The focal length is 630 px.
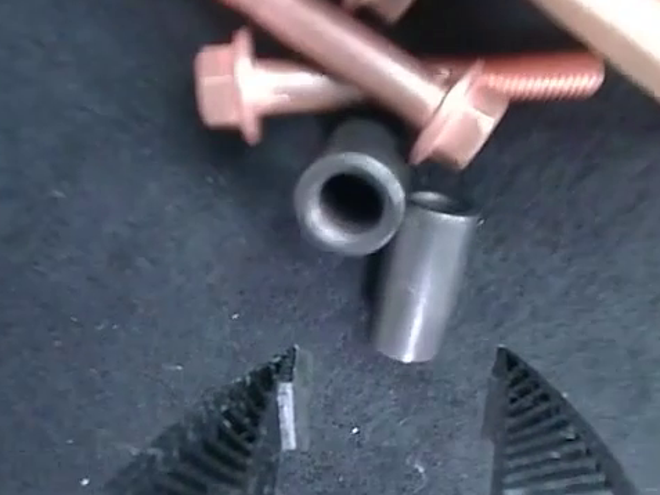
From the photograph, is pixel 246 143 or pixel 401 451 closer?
pixel 246 143

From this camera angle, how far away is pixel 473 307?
15.5 cm

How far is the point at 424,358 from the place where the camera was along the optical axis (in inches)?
6.10

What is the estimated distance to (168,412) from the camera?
0.541 ft

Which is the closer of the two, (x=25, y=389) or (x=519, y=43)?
(x=519, y=43)

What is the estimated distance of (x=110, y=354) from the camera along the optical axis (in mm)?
159

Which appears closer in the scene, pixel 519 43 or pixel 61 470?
pixel 519 43

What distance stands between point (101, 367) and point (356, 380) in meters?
0.065

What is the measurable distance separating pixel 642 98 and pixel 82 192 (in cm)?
12.5

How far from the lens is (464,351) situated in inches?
6.29

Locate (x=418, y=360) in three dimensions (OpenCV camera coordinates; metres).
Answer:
(0.022, 0.028, 0.154)

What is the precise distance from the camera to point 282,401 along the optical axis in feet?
0.377

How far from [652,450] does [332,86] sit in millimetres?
134

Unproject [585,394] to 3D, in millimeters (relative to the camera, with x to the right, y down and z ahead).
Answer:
(68, 39, 165)

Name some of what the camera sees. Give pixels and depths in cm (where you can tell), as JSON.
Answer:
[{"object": "crossed bolts", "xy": [317, 40], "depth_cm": 11.7}, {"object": "box", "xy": [621, 40]}]

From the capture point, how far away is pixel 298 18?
0.116 metres

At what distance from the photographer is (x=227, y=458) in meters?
0.097

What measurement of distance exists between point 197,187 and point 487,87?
66 millimetres
